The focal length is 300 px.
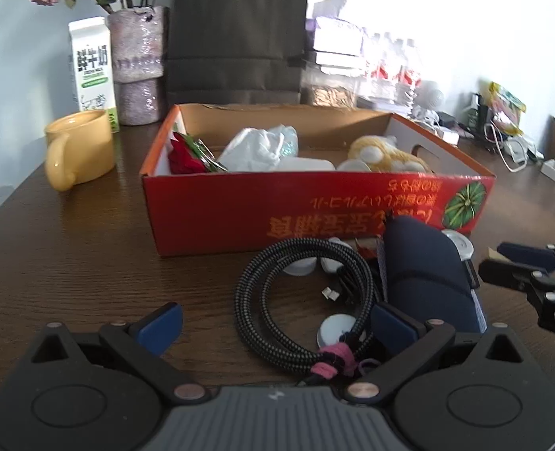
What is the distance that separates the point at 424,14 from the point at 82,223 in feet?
2.767

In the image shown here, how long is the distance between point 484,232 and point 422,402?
327mm

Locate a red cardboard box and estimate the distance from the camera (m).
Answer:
(319, 213), 0.225 m

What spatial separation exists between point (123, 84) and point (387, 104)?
537 millimetres

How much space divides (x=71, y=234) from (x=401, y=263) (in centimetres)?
28.6

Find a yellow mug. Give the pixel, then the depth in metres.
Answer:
[81,150], 0.297 metres

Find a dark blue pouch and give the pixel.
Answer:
(426,277)

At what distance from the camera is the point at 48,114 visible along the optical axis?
0.550m

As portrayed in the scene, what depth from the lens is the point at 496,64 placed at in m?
0.637

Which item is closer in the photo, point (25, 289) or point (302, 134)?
point (25, 289)

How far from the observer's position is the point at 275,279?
0.215m

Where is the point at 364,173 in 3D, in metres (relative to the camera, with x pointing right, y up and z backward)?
(0.064, 0.038, -0.210)

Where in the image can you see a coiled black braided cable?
[303, 297]

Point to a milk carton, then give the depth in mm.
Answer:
(93,70), 397 mm

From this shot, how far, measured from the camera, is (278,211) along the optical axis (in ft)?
0.710

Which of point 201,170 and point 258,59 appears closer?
point 201,170

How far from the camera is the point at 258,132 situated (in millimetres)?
306

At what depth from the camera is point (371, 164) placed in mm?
310

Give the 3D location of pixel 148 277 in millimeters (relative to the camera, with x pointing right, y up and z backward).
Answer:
(-97, -39, -207)

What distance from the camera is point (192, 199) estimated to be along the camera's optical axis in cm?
19.6

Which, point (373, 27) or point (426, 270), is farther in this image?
point (373, 27)

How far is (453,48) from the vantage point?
0.608 metres
